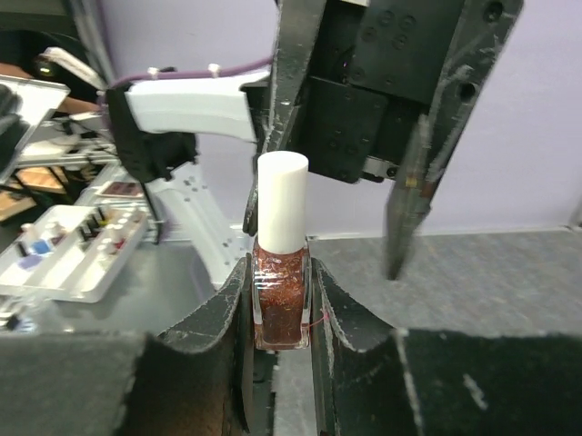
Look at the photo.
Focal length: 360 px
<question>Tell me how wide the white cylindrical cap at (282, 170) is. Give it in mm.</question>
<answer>15 mm</answer>
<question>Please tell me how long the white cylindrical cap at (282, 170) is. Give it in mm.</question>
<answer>33 mm</answer>
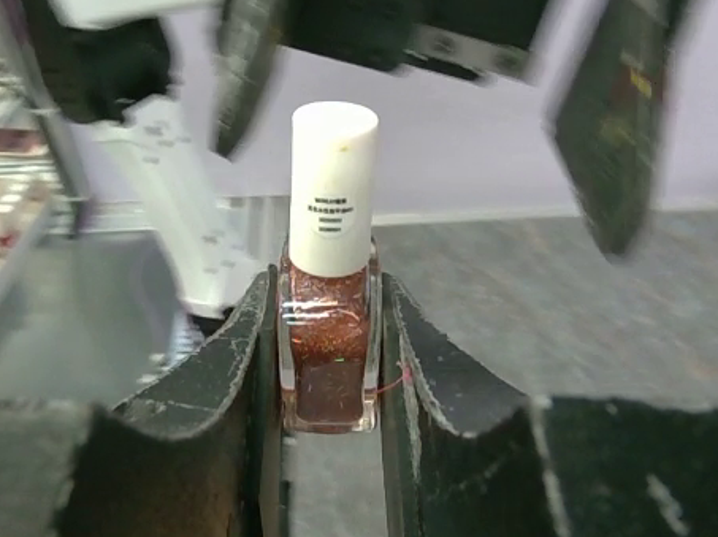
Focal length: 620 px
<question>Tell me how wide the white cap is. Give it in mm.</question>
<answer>14 mm</answer>
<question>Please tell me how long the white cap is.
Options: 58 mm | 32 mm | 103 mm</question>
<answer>32 mm</answer>
